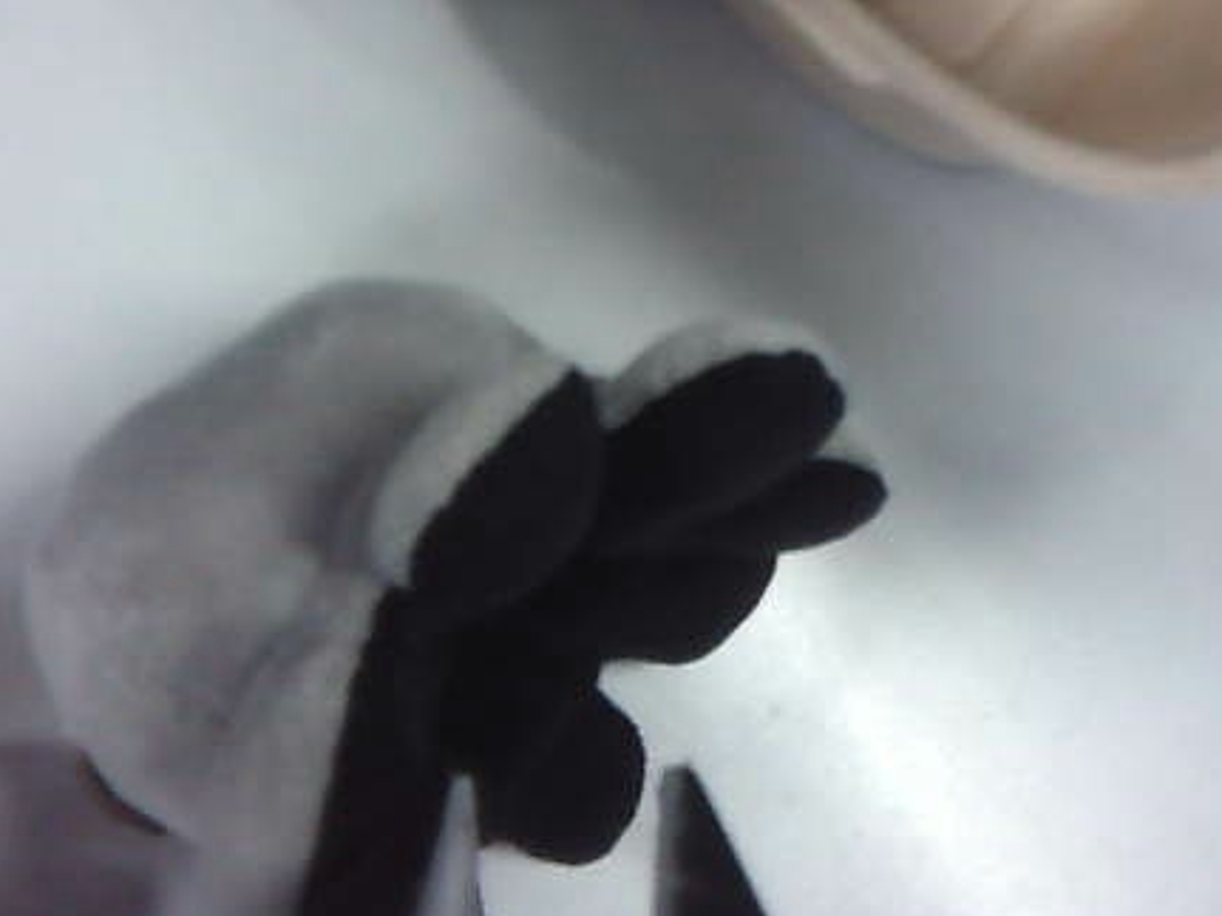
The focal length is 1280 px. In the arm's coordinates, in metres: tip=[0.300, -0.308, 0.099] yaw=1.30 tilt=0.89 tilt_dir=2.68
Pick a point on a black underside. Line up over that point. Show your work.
Black underside: pixel (608, 582)
Going straight down, the gripper lands at: (519, 781)
Offset right in the image: about 0.008 m
Offset up in the image: about 0.019 m
Image right, in the arm's axes = (cos(yaw), sin(yaw)) = (cos(1.30), sin(1.30)) = (0.267, 0.964)
Image up, in the arm's axes = (-sin(yaw), cos(yaw)) = (-0.964, 0.267)
Move = offset right * image right + offset up * image up = 0.008 * (0.267, 0.964) + 0.019 * (-0.964, 0.267) = (-0.016, 0.013) m
Target = tip + move = (0.300, -0.308) + (-0.016, 0.013) = (0.284, -0.295) m
Distance to move = sqrt((-0.016)^2 + 0.013^2) = 0.021 m
Lined up to begin with (within 0.02 m)? 0.021 >= 0.02, so no
